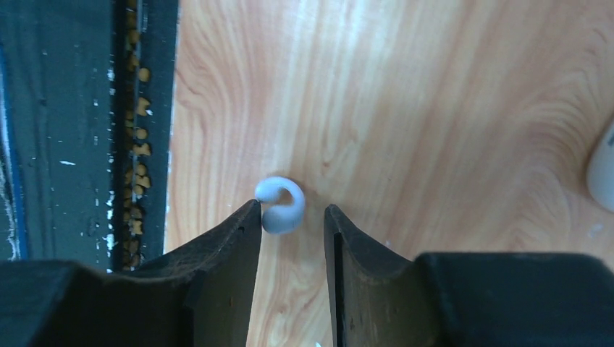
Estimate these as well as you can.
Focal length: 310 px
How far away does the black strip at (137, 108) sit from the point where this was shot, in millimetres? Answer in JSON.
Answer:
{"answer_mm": 175}
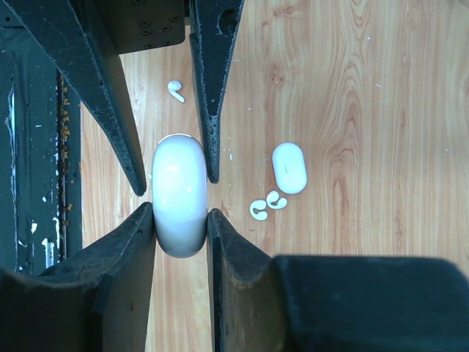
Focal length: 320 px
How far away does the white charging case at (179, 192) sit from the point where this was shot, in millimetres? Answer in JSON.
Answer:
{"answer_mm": 122}
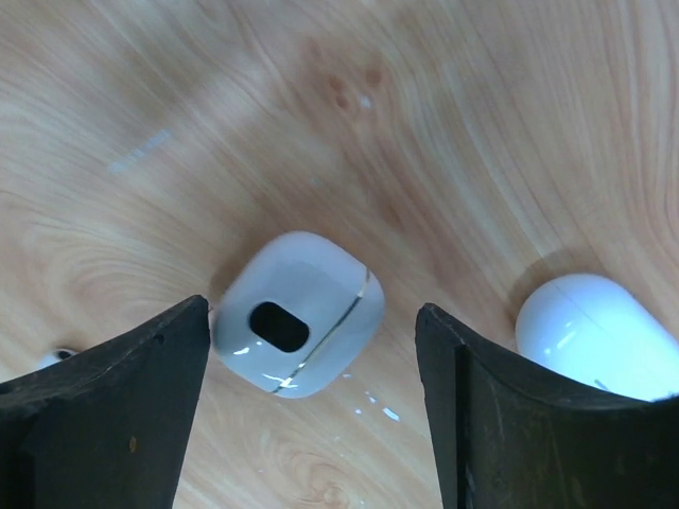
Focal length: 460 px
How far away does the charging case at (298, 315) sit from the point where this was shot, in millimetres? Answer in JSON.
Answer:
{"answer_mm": 133}
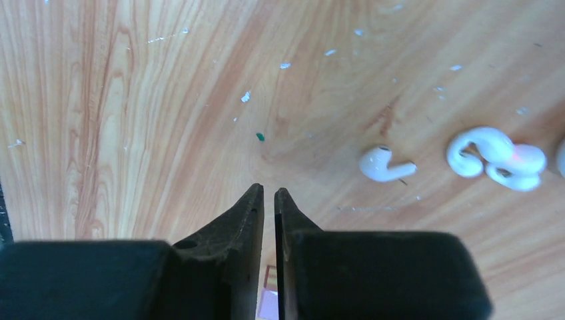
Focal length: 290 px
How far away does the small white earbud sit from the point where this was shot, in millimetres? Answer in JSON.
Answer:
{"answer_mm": 154}
